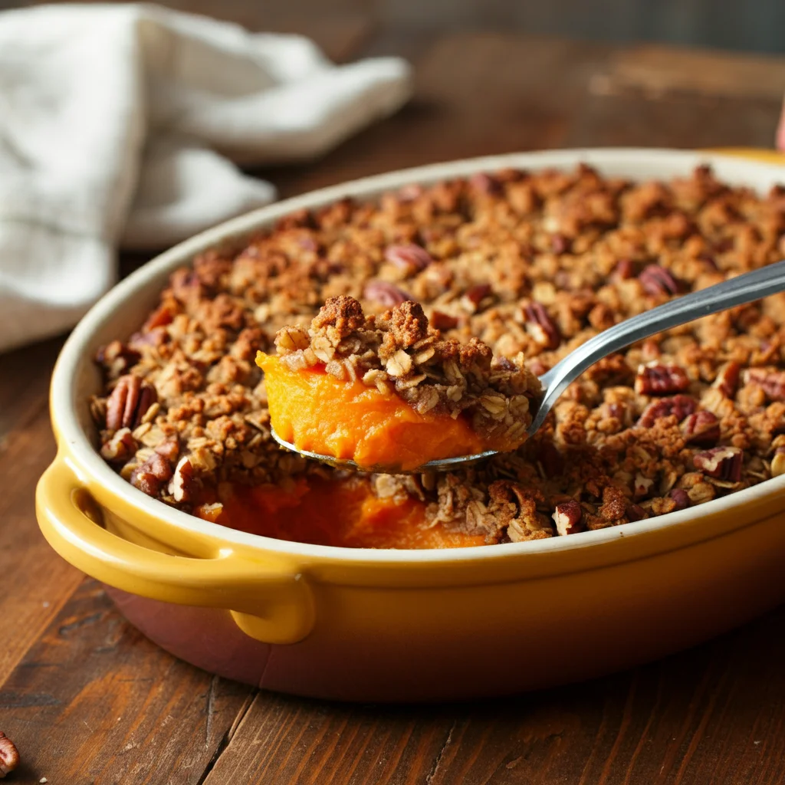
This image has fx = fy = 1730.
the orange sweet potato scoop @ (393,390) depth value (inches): 18.1
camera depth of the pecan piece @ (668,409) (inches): 20.0
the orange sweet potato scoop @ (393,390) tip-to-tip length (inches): 2.9
